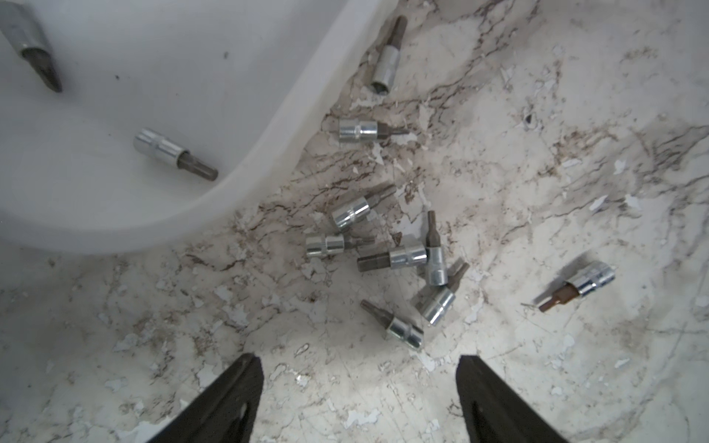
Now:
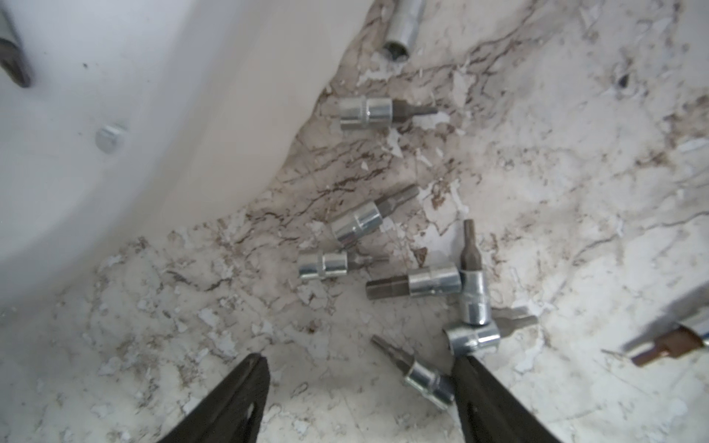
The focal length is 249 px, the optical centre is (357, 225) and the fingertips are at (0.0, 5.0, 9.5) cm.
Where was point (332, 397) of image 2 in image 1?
[329, 353]
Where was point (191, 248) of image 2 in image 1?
[209, 234]
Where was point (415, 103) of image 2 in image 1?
[393, 125]
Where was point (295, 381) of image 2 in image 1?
[298, 343]
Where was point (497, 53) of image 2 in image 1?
[448, 94]
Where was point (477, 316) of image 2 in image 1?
[438, 279]
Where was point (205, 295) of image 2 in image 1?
[221, 274]
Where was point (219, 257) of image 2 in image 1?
[234, 241]
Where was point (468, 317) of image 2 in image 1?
[431, 281]
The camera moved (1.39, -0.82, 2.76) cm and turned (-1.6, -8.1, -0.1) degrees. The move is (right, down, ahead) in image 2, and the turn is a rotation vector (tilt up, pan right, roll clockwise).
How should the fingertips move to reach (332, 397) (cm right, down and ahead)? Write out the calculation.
Same point in image 1: (329, 353)
Lens distortion: small
Without the rotation = (329, 353) rotated by (1.6, 8.1, 0.1) degrees = (364, 344)
Parallax in y = 344 - 397 = -53 px
Pixels from centre = 344 - 225 = 119 px
Depth = (focal length · move down - pixels from centre · move ahead) / parallax = (249 · (-0.82) - 119 · 2.76) / (-53) = (-204.18 - 328.44) / (-53) = -532.62 / (-53) = 10.0 cm
Right of the camera ≈ -1.0 cm
Down from the camera ≈ 6.5 cm
From the fingertips = (right, down, depth) - fingertips = (-1.0, 6.5, 10.0) - (0.0, 5.0, 9.5) = (-1.0, 1.5, 0.5) cm
Is that point where the fingertips would close? maybe
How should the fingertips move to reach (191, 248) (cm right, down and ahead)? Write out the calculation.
Same point in image 1: (209, 234)
Lens distortion: small
Without the rotation = (209, 234) rotated by (1.6, 8.1, 0.1) degrees = (253, 226)
Parallax in x = 253 - 191 = 62 px
Pixels from centre = 253 - 357 = -104 px
Depth = (focal length · move right - pixels from centre · move ahead) / parallax = (249 · 1.39 - (-104) · 2.76) / 62 = (346.11 - (-287.04)) / 62 = 633.15 / 62 = 10.2 cm
Right of the camera = (x - centre x) · depth / focal length = (191 - 357) · 10.2 / 249 = -6.8 cm
Down from the camera = (y - centre y) · depth / focal length = (248 - 225) · 10.2 / 249 = 0.9 cm
From the fingertips = (right, down, depth) - fingertips = (-6.8, 0.9, 10.2) - (0.0, 5.0, 9.5) = (-6.8, -4.1, 0.7) cm
Is that point where the fingertips would close? no
